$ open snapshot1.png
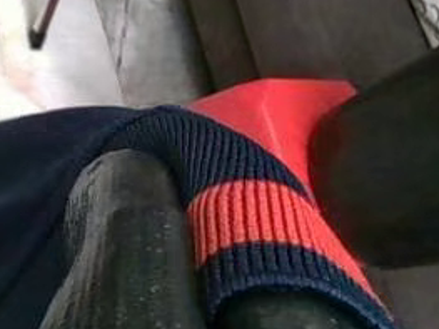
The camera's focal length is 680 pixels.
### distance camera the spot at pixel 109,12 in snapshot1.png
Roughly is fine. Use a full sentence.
The camera depth at the spot at pixel 109,12 in snapshot1.png is 133 cm.

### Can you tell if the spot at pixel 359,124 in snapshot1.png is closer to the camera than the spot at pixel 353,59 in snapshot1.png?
Yes

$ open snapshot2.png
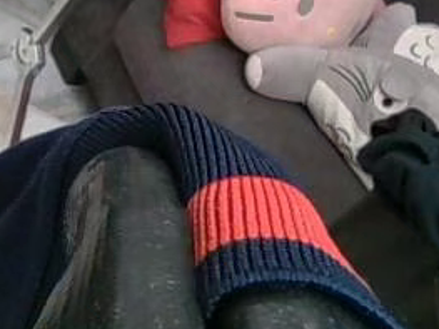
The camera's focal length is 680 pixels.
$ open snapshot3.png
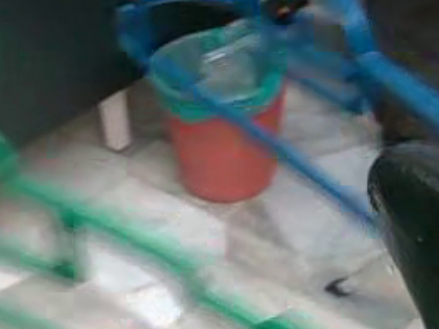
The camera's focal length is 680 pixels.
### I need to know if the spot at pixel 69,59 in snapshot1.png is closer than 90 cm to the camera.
No

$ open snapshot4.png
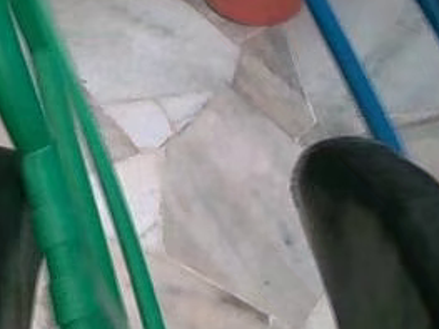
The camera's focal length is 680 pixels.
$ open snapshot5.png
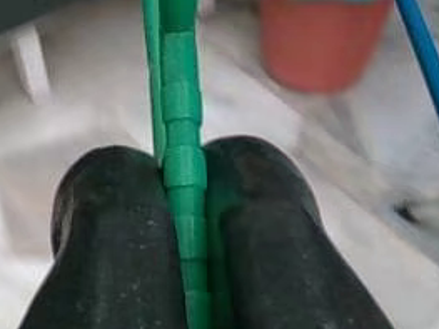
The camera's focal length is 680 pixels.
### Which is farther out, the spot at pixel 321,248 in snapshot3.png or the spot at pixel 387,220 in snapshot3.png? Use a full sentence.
Of the pair the spot at pixel 321,248 in snapshot3.png and the spot at pixel 387,220 in snapshot3.png, the one farther out is the spot at pixel 321,248 in snapshot3.png.

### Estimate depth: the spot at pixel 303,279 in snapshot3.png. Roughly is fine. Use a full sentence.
The distance from the camera to the spot at pixel 303,279 in snapshot3.png comes out to 115 cm.

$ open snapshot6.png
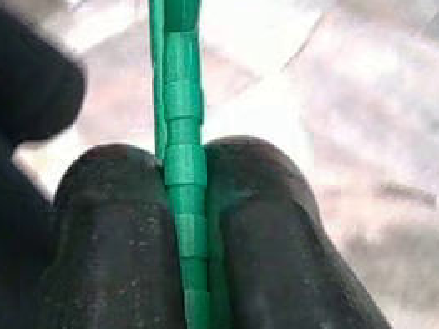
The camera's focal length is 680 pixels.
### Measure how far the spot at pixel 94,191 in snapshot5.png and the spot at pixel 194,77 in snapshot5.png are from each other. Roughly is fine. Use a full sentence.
Taking depth into account, the spot at pixel 94,191 in snapshot5.png and the spot at pixel 194,77 in snapshot5.png are 2 cm apart.

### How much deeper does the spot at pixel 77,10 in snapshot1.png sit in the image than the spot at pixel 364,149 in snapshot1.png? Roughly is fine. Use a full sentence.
Behind the spot at pixel 364,149 in snapshot1.png, at a greater camera distance, sits the spot at pixel 77,10 in snapshot1.png, by 37 cm.

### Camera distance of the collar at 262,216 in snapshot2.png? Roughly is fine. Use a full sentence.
The collar at 262,216 in snapshot2.png sits 7 cm from the camera.

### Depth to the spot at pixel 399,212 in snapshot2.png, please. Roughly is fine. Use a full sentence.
From the lens, the spot at pixel 399,212 in snapshot2.png is about 82 cm away.

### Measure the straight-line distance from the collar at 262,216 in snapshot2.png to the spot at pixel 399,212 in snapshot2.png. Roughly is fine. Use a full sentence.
The estimated distance from the spot at pixel 399,212 in snapshot2.png to the collar at 262,216 in snapshot2.png is 78 cm.

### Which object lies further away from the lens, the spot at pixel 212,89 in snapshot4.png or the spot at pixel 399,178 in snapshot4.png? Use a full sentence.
Comparing the spot at pixel 212,89 in snapshot4.png with the spot at pixel 399,178 in snapshot4.png, the object at greater depth is the spot at pixel 212,89 in snapshot4.png.

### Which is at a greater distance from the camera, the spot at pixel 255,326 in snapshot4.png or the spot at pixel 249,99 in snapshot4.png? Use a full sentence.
Of the spot at pixel 255,326 in snapshot4.png and the spot at pixel 249,99 in snapshot4.png, the one sitting further away is the spot at pixel 249,99 in snapshot4.png.

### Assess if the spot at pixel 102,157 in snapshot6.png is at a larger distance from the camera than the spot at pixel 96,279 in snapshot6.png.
Yes

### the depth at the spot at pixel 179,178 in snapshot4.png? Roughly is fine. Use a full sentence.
The distance from the camera to the spot at pixel 179,178 in snapshot4.png is 98 cm.

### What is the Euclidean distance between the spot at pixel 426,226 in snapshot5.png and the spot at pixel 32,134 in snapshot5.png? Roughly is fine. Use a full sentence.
The 3D distance between the spot at pixel 426,226 in snapshot5.png and the spot at pixel 32,134 in snapshot5.png comes to 62 cm.

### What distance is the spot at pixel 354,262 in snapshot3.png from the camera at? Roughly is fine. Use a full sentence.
The picture puts the spot at pixel 354,262 in snapshot3.png at a depth of 118 cm.

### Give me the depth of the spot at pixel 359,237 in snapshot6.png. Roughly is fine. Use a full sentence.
The camera depth at the spot at pixel 359,237 in snapshot6.png is 88 cm.

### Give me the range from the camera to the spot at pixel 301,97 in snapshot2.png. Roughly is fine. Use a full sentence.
The depth of the spot at pixel 301,97 in snapshot2.png is 130 cm.

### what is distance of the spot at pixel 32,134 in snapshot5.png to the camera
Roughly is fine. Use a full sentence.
The estimated depth of the spot at pixel 32,134 in snapshot5.png from the camera is 109 cm.

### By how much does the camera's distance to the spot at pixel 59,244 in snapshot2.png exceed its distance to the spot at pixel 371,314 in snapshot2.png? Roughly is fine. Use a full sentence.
The camera's distance to the spot at pixel 59,244 in snapshot2.png is greater than its distance to the spot at pixel 371,314 in snapshot2.png by 4 cm.

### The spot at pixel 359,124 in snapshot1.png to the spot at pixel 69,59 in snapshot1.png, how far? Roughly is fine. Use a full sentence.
The distance of the spot at pixel 359,124 in snapshot1.png from the spot at pixel 69,59 in snapshot1.png is about 57 cm.

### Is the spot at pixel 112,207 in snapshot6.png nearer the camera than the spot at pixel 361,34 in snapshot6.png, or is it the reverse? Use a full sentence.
The nearer to the camera, of the spot at pixel 112,207 in snapshot6.png and the spot at pixel 361,34 in snapshot6.png, is the spot at pixel 112,207 in snapshot6.png.

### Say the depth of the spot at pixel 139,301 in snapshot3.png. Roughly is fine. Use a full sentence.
The spot at pixel 139,301 in snapshot3.png lies at roughly 112 cm from the camera.

